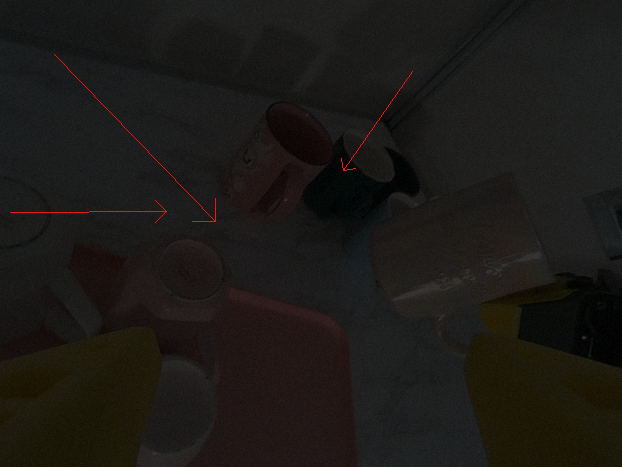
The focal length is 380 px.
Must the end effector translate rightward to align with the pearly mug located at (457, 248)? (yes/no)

yes

